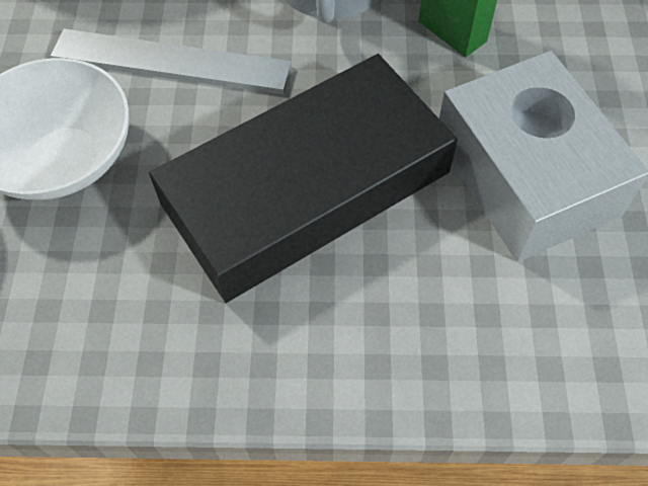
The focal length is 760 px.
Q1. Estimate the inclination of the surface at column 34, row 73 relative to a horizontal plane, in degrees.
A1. 72°

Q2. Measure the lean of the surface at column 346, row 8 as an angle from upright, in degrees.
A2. 0°

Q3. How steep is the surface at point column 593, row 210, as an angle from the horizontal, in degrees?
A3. 90°

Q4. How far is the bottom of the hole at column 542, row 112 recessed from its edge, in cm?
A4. 2.2 centimetres

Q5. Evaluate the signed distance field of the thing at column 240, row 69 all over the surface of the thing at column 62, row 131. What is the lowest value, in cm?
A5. 3.4 centimetres

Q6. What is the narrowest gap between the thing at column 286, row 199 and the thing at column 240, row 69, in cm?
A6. 3.0 centimetres

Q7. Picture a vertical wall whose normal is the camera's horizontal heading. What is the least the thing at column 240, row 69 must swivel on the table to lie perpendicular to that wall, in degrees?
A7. 78°

